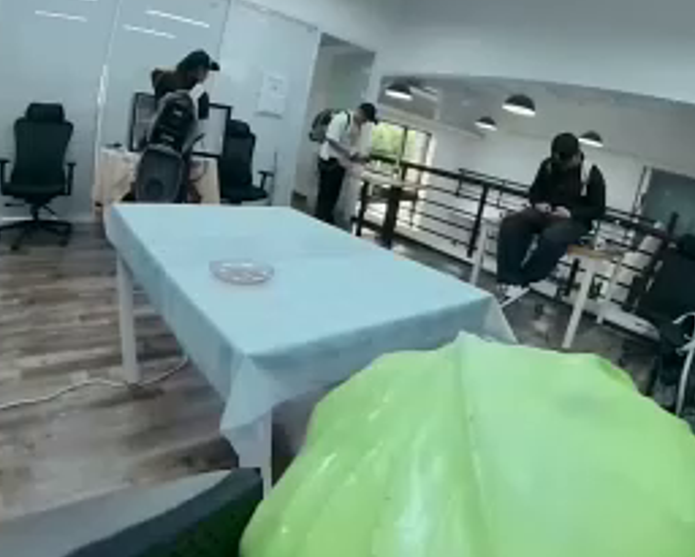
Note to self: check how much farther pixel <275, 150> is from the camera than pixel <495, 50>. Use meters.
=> Estimated 0.99 m.
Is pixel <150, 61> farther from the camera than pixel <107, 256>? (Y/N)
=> Y
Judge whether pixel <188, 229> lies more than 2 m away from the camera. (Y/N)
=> N
